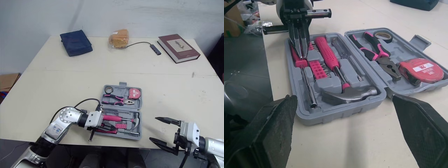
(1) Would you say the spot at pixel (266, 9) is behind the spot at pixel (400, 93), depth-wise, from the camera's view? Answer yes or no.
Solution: yes
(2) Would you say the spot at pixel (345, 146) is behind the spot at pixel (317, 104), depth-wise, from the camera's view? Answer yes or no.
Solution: no
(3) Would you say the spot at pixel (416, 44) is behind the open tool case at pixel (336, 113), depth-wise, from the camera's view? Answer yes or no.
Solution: yes
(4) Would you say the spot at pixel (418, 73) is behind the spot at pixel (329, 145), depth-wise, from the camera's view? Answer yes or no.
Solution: yes
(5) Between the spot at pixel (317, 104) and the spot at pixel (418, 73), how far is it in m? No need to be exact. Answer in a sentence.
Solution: The distance is about 0.16 m.
